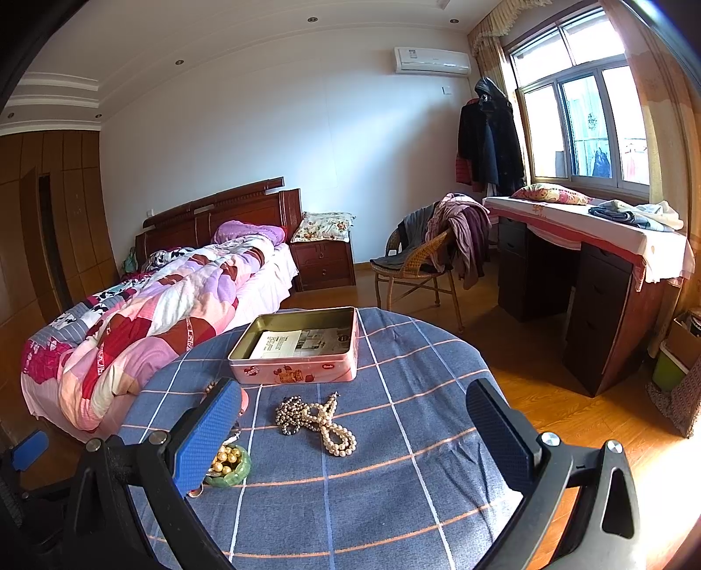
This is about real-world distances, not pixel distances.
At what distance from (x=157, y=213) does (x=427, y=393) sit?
3.32 meters

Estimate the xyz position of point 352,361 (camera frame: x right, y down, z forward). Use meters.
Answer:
(-0.001, 0.084, 0.378)

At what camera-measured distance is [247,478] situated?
234 mm

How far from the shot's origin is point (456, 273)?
1263mm

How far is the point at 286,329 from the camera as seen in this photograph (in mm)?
526

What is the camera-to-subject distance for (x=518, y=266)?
1403mm

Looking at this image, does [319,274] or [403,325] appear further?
[319,274]

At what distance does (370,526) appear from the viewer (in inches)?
6.83

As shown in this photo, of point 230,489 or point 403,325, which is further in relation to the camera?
point 403,325

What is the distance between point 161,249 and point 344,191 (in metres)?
2.05

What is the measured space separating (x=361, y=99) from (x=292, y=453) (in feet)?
9.28

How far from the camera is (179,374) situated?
41.4cm

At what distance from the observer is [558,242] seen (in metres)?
0.96

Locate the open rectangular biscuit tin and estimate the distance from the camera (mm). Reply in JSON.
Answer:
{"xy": [294, 347], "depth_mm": 478}

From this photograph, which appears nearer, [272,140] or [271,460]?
[271,460]

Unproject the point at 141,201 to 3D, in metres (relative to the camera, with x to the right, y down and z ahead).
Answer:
(-2.544, -1.205, 2.313)

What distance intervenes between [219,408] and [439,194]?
2.78m

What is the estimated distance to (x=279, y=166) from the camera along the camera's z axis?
2.31 meters
